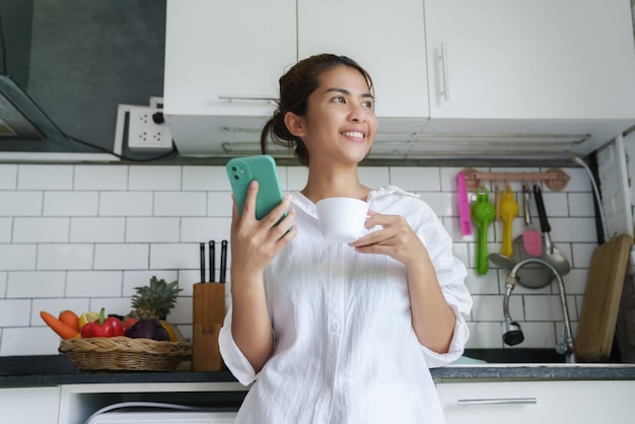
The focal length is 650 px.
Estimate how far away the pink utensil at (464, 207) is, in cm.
231.1
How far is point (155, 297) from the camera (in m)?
2.031
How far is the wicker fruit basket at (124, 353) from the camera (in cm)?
161.9
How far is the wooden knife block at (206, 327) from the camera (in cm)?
186.0
